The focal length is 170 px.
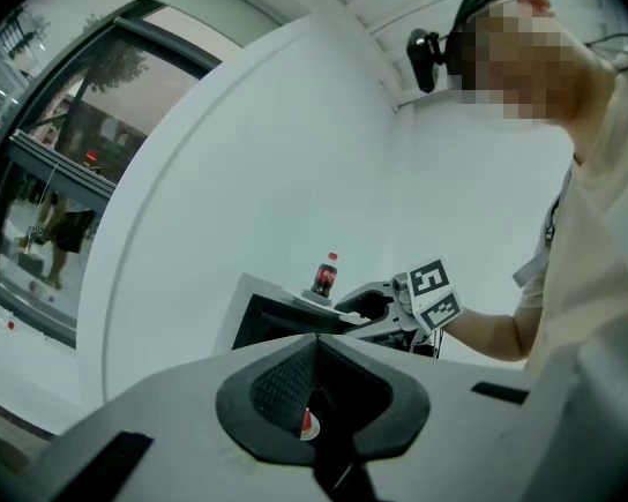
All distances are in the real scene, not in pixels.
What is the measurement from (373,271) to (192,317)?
0.803m

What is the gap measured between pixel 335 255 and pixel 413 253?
467 millimetres

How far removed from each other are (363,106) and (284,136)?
2.304ft

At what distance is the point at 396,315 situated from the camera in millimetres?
242

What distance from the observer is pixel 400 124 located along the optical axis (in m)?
1.119

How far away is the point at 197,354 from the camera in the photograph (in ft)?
1.423

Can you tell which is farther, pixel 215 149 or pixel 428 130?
pixel 428 130

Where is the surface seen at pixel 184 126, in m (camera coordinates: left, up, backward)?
(0.374, 0.362, -0.370)

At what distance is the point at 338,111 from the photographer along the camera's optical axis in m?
0.769

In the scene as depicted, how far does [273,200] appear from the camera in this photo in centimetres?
58.4

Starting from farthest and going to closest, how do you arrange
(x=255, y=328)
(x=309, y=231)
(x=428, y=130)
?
1. (x=428, y=130)
2. (x=309, y=231)
3. (x=255, y=328)

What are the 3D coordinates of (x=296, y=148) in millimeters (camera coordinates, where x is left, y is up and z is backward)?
(70, 406, -629)

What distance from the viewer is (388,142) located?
106.9 cm

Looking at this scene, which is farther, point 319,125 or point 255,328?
point 319,125

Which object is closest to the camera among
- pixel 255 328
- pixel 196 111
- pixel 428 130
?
pixel 255 328

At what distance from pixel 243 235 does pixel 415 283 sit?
0.485 metres

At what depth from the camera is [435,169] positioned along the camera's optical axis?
848 millimetres

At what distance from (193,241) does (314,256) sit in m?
0.436

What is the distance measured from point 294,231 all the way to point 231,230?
0.229m

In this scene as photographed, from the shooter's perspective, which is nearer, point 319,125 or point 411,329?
point 411,329

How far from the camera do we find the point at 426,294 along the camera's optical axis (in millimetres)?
207

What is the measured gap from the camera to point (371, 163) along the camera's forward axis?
0.925 metres

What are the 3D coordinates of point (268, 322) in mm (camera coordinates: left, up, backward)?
(62, -97, -222)
